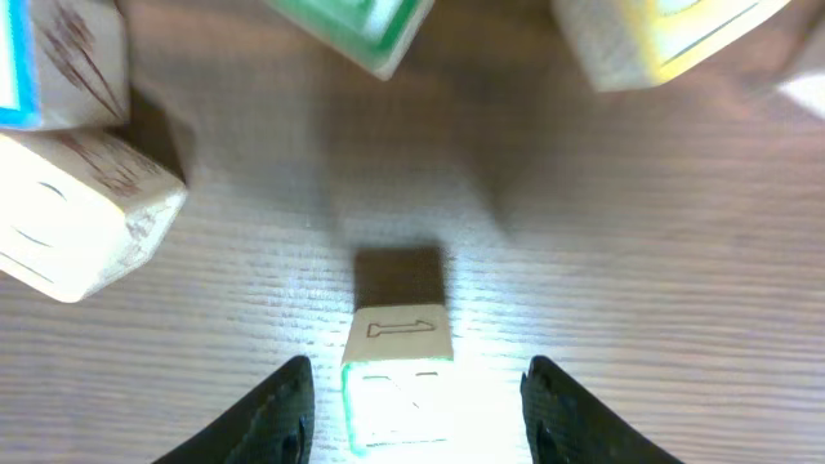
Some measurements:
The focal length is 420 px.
| the block @ (90, 199) L/R of the fingertips | left |
| end effector to the cube @ (396, 366) axial | 0.9 cm |
| TCP approach offset of the block @ (90, 199) | 1.6 cm |
